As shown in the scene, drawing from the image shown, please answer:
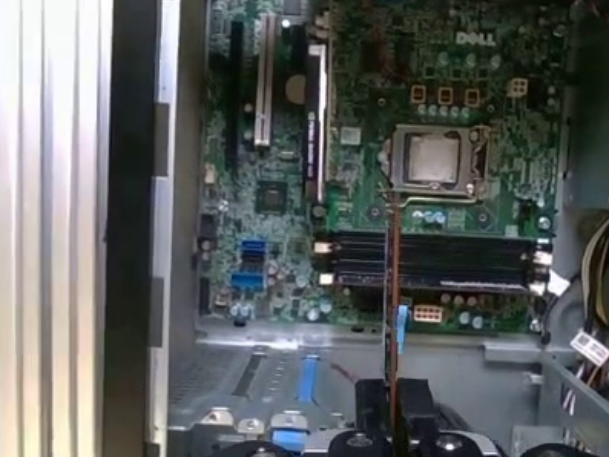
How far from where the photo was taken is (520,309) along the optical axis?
0.42 meters

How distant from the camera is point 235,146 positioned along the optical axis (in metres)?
0.42

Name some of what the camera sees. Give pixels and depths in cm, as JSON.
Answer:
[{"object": "green motherboard", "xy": [464, 124], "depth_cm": 41.2}, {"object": "bare processor", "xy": [433, 160], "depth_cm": 41.0}]

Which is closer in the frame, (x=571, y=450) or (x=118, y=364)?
(x=571, y=450)

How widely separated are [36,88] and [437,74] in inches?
11.02

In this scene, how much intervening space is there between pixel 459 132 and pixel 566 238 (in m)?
0.11

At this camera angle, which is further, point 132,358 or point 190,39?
point 190,39

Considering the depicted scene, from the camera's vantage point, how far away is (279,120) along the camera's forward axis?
41.6 cm

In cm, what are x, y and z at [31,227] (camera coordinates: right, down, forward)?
(-19.4, 0.0, 44.3)

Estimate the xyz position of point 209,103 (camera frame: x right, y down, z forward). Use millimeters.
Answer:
(-64, -85, 420)

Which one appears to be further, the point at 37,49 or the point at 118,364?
the point at 37,49

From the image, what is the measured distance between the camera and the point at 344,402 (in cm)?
43.9

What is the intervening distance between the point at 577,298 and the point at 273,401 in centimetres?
24.1

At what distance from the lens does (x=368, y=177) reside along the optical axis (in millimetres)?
418

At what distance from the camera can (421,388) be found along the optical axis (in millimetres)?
159

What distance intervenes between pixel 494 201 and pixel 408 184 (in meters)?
0.06

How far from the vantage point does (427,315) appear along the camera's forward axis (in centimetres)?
41.2

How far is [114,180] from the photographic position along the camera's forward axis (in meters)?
0.27
